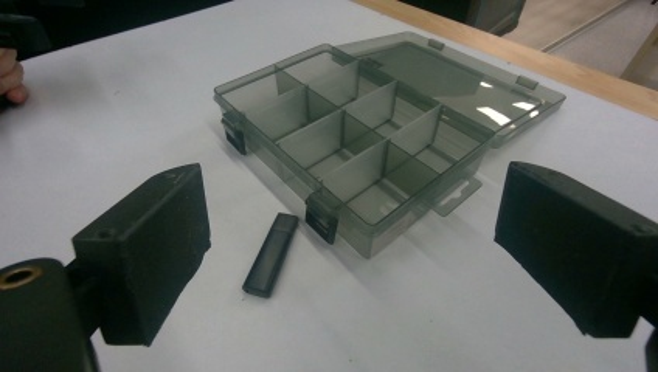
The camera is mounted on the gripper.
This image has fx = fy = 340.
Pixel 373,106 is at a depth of 29.1 centimetres.
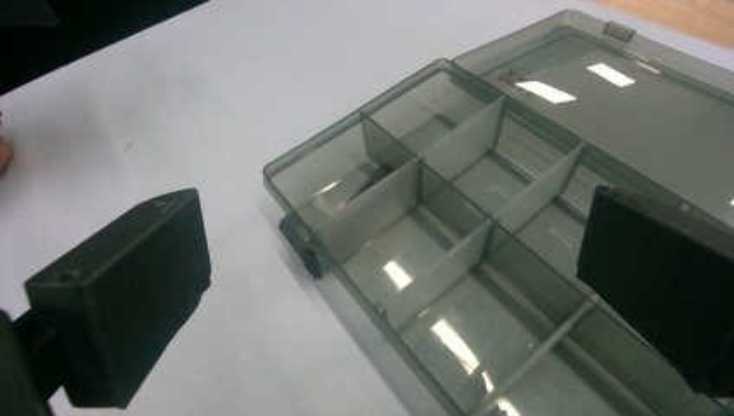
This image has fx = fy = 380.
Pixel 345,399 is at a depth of 16.6 centimetres.
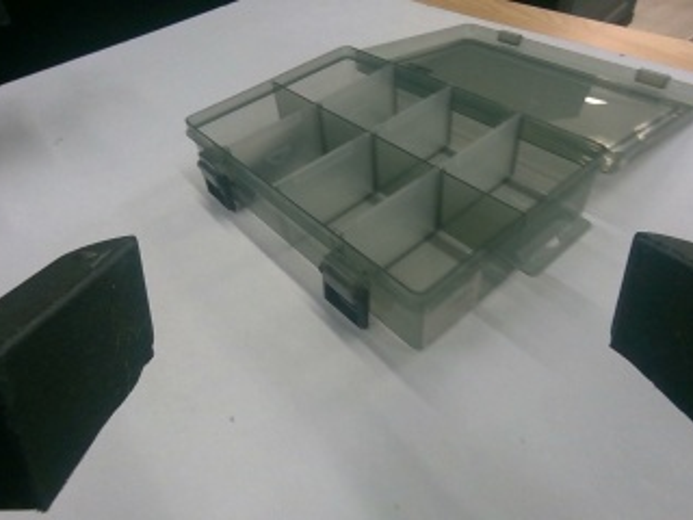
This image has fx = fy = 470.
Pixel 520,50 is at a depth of 37.4 centimetres.
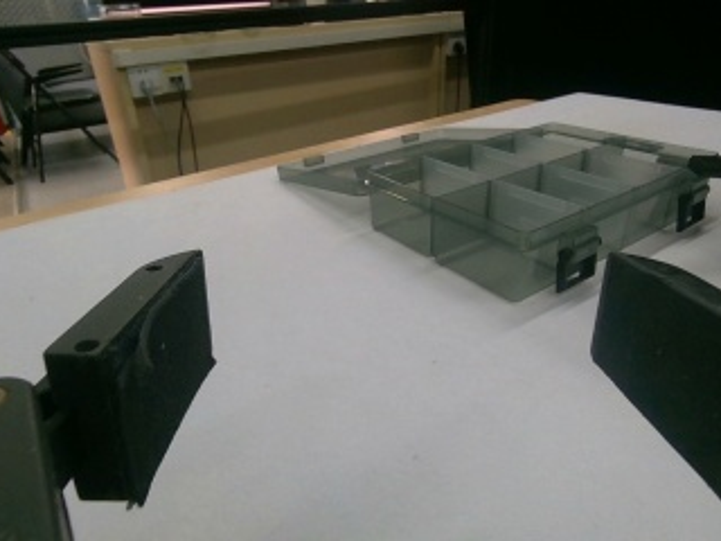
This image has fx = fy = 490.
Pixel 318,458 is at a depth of 17.7 centimetres.
